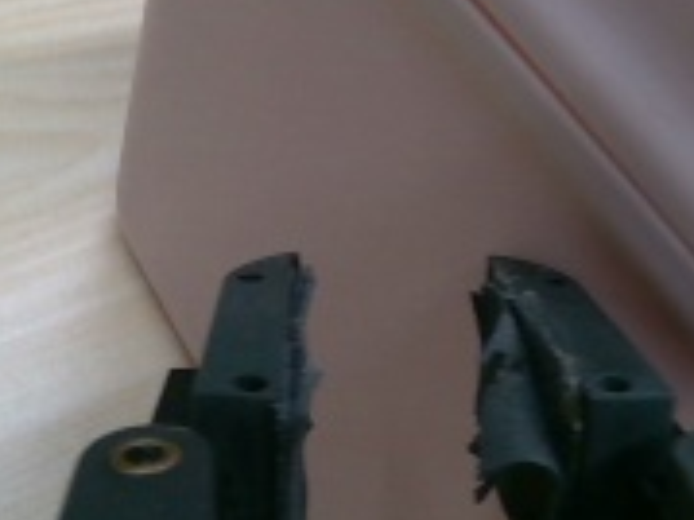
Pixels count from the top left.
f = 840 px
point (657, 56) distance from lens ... 93 mm
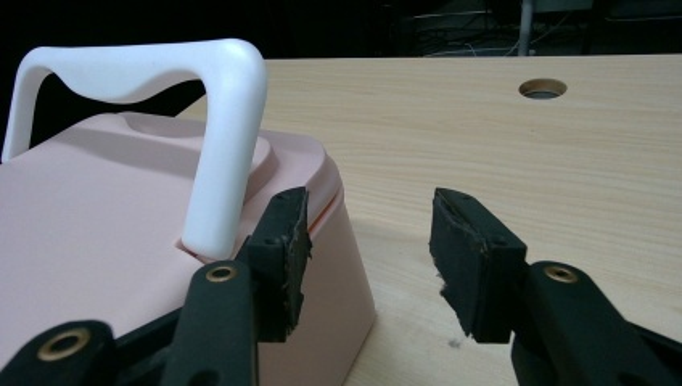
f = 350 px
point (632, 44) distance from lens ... 1511 mm
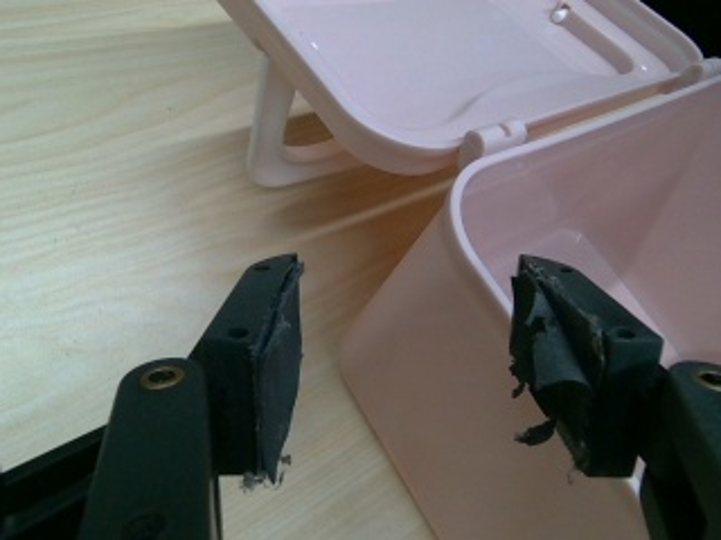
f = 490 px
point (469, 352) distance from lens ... 144 mm
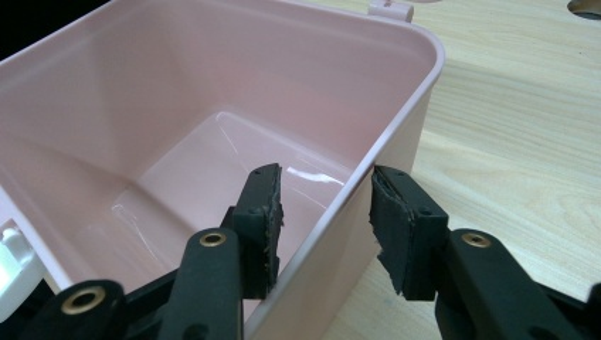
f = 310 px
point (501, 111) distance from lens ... 261 mm
